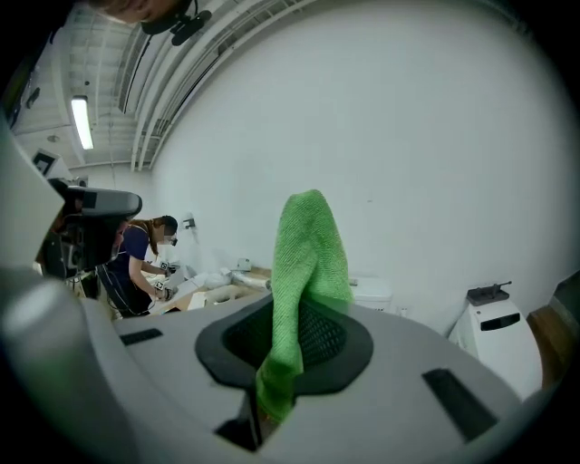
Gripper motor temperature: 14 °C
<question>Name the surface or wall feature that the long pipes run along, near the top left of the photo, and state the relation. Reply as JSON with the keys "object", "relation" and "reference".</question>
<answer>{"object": "pipes", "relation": "next to", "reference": "white wall"}</answer>
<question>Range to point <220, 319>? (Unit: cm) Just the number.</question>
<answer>6.0</answer>
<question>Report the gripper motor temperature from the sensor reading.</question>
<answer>14 °C</answer>
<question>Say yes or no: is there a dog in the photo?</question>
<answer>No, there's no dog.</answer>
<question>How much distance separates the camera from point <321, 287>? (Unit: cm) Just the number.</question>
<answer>10.5</answer>
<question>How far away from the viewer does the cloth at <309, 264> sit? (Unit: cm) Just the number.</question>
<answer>10.2</answer>
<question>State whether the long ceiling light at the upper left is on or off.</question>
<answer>It's on.</answer>
